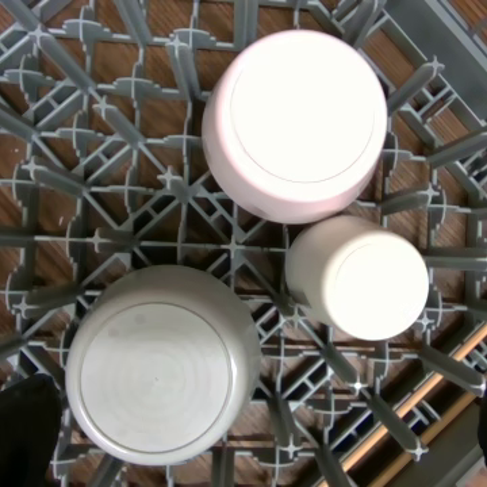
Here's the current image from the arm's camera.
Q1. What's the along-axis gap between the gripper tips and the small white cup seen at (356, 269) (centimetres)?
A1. About 12.4 cm.

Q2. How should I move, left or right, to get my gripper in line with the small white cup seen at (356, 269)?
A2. My answer: right.

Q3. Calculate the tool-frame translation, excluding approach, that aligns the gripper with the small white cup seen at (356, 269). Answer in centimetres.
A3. Move 4.3 cm to the right and 3.8 cm down.

